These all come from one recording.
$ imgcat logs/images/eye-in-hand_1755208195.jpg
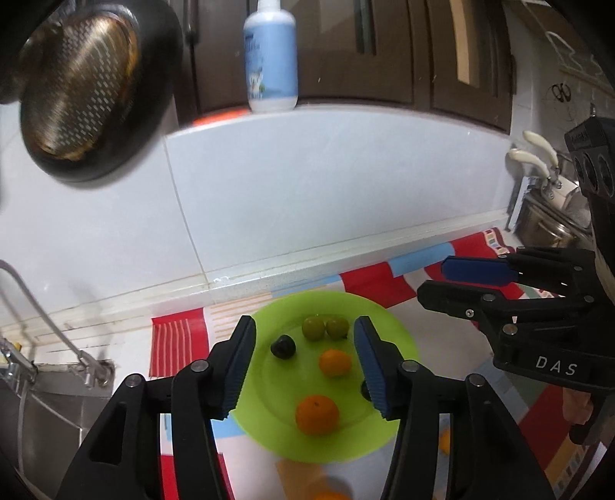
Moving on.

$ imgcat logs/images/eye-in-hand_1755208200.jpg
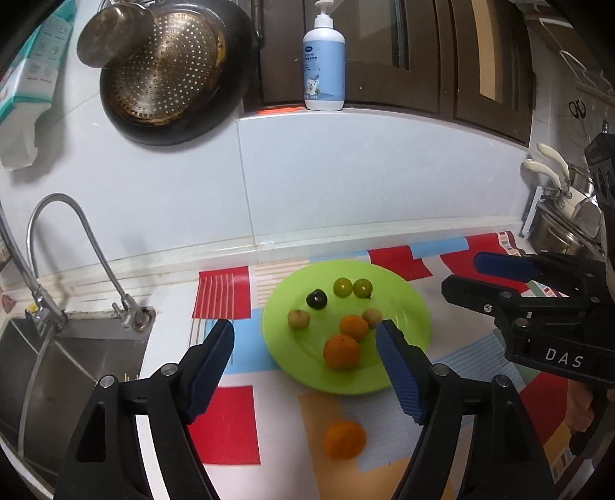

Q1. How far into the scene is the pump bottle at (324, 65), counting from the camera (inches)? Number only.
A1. 9

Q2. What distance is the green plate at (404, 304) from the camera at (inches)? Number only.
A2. 12

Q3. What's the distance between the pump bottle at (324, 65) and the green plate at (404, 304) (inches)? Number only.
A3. 14

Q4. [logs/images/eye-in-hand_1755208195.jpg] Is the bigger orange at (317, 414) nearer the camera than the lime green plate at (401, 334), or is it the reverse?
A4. bigger orange

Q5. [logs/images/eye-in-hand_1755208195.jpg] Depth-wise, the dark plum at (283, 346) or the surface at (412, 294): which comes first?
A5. dark plum at (283, 346)

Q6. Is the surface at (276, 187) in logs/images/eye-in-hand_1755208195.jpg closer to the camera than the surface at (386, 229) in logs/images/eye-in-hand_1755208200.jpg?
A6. Yes.

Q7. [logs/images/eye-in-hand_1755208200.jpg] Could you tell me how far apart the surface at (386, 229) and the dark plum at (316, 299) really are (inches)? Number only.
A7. 8

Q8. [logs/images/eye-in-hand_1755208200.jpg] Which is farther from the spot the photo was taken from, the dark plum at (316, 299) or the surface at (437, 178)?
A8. surface at (437, 178)

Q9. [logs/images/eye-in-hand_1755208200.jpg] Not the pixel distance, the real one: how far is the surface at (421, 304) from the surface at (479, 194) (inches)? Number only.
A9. 12

